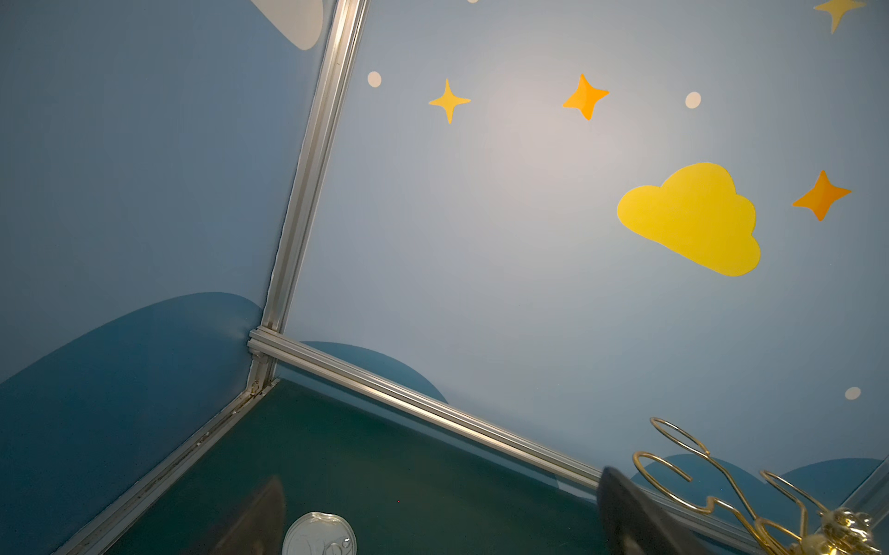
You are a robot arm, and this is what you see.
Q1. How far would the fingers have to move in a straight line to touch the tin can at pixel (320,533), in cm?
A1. about 30.2 cm

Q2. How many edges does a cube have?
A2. Twelve edges

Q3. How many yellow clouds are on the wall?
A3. Just one

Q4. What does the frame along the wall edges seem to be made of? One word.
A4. Metal

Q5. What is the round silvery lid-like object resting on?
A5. The dark green surface

